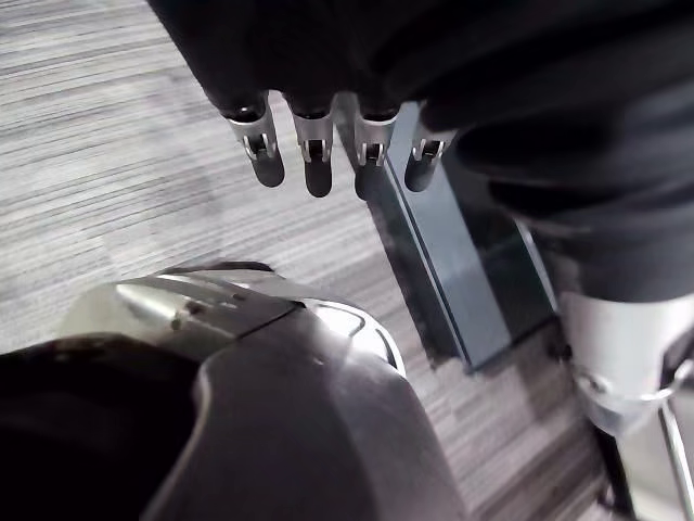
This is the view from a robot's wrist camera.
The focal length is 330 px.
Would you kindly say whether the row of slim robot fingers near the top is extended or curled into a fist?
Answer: Extended
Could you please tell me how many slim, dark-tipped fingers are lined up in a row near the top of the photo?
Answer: Four fingers
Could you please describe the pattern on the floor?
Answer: The floor has thin, streaky lines in lighter and darker grey.
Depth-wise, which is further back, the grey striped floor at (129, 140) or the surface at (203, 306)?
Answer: It would be the grey striped floor at (129, 140).
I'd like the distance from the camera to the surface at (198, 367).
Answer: Its depth is about 127 mm.
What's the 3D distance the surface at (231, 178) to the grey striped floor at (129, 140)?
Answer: 165 mm
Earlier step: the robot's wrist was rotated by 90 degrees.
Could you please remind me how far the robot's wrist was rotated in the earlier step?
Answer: The wrist was rotated by 90 degrees.
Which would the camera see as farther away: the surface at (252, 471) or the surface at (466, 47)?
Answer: The surface at (252, 471) is the farther one.
